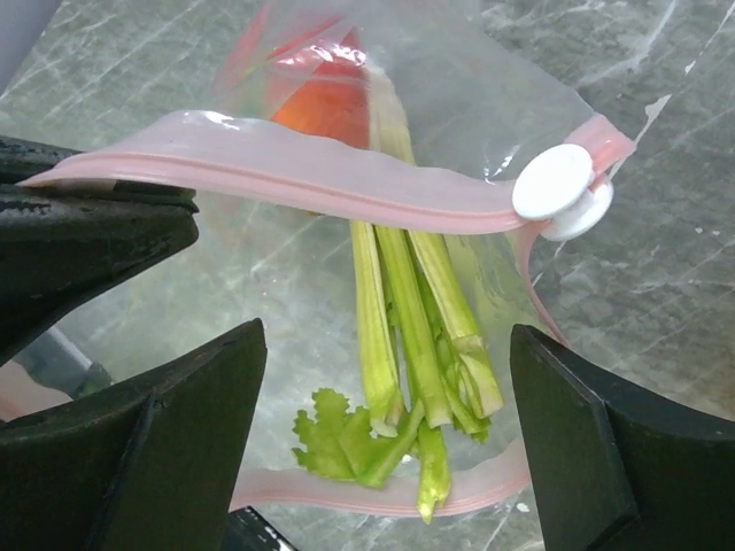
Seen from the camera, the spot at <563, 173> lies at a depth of 0.089 m.
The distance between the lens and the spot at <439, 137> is 0.376 m.
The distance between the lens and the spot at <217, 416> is 0.115 m.
